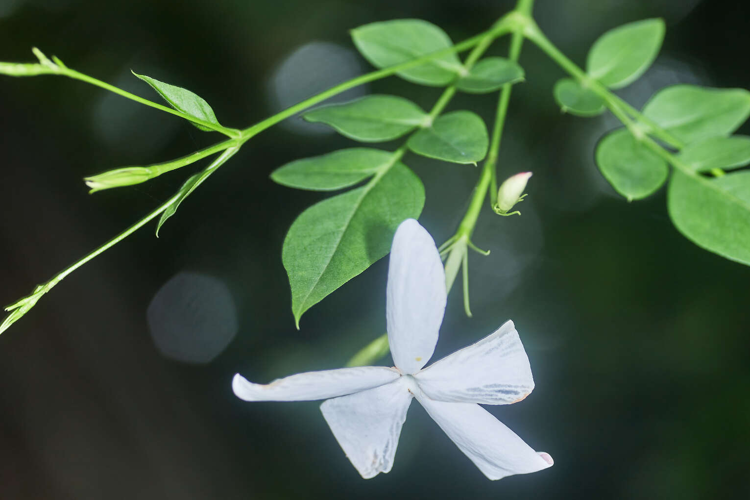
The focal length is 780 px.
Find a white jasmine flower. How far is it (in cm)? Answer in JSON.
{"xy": [435, 385], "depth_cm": 9.7}
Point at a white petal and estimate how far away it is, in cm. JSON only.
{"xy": [313, 385], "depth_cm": 8.9}
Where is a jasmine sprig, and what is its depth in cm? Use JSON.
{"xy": [193, 157], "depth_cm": 9.6}
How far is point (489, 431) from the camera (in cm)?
9.7
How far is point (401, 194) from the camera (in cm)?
11.1
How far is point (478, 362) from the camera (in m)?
0.094
